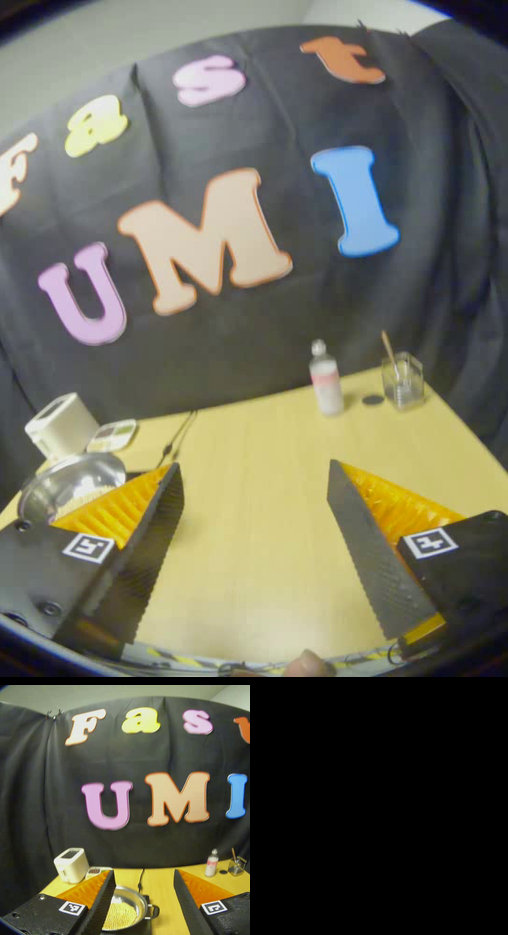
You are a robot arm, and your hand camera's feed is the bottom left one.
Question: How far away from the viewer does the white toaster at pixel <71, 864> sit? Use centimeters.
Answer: 59.8

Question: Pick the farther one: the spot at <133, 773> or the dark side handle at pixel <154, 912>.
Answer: spot at <133, 773>

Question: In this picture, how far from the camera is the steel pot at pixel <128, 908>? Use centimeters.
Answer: 39.0

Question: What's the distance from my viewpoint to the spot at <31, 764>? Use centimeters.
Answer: 71.7

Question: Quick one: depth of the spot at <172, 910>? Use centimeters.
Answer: 39.2

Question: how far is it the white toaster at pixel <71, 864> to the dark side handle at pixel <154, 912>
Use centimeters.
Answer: 44.4

